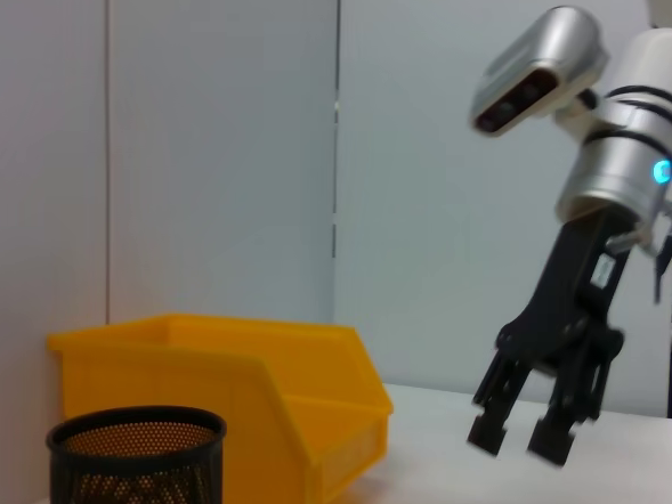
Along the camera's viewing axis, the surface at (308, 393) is 21.9 in out.
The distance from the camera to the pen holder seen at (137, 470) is 11.5 in.
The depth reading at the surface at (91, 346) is 19.1 in.
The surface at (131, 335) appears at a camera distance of 22.2 in.
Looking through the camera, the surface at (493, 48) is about 32.0 in away.
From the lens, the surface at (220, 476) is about 13.0 in away.
